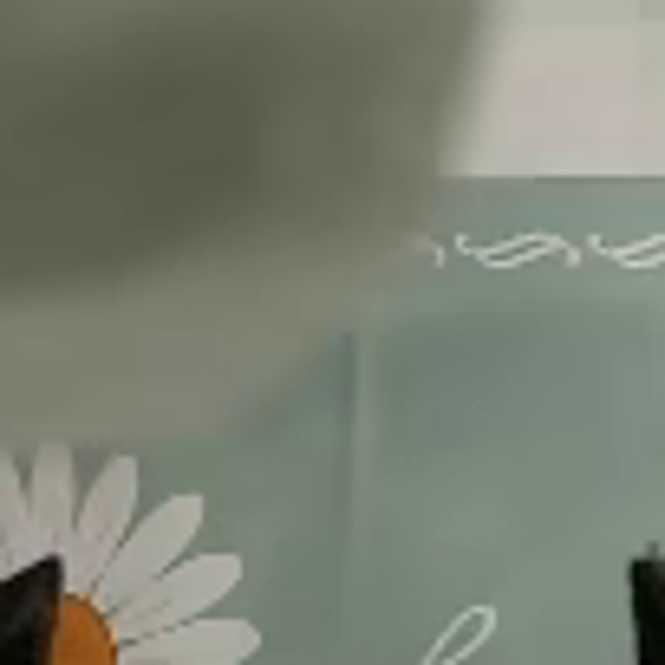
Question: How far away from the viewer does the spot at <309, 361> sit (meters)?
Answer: 0.412 meters

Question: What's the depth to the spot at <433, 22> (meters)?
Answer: 0.408 meters

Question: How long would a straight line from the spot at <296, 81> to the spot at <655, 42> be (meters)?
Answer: 0.098 meters

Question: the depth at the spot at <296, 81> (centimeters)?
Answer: 41.7 centimeters

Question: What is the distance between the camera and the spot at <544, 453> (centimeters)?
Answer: 39.4 centimeters

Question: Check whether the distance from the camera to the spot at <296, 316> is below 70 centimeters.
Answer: yes

